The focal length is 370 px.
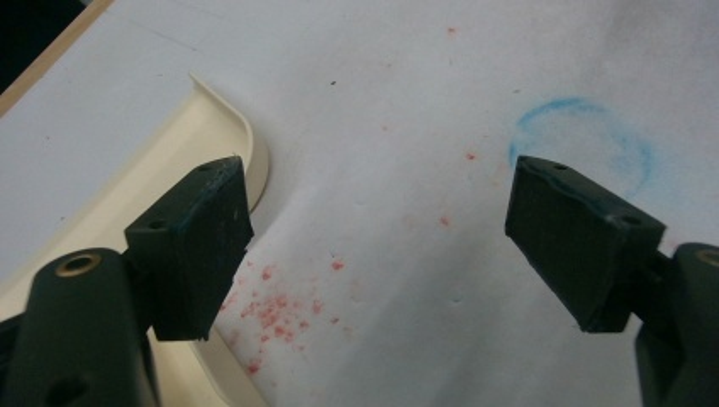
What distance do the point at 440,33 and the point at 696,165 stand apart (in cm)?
11.8

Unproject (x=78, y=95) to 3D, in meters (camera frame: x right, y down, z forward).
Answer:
(-0.215, -0.083, 0.279)

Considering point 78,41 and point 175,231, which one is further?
point 78,41

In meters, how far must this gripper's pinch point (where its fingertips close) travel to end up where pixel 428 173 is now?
0.051

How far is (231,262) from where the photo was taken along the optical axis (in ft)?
0.317

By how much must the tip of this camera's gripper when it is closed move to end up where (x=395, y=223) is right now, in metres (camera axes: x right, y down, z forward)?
(0.010, 0.012, 0.040)

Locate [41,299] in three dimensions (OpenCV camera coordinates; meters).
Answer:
(-0.054, 0.016, 0.062)

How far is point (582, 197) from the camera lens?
7.8 centimetres

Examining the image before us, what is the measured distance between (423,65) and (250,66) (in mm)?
108

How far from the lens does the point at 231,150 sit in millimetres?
193

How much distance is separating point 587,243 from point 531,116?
8.5cm

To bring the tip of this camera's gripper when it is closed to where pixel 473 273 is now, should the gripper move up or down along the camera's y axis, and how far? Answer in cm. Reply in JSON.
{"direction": "down", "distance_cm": 2.9}

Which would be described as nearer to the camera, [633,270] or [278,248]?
[633,270]

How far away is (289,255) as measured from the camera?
0.519 ft

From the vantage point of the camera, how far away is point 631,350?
0.107 m

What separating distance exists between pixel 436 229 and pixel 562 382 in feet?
0.204

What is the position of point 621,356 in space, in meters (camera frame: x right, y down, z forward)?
(0.077, 0.045, 0.107)

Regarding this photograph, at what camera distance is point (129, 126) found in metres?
0.239

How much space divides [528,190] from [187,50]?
0.819ft

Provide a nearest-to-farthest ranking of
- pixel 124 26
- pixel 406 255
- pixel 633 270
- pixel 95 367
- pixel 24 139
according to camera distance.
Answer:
pixel 95 367 < pixel 633 270 < pixel 406 255 < pixel 24 139 < pixel 124 26

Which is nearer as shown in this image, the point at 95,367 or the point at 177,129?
the point at 95,367

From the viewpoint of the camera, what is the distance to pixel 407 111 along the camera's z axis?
0.168 m

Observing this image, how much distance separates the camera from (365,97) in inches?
7.09

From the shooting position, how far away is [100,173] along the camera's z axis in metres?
0.228

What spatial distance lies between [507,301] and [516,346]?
0.047 feet

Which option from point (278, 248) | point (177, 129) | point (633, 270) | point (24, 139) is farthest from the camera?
point (24, 139)

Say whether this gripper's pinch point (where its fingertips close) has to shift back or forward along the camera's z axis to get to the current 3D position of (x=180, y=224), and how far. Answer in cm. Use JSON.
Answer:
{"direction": "back", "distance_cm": 3.5}
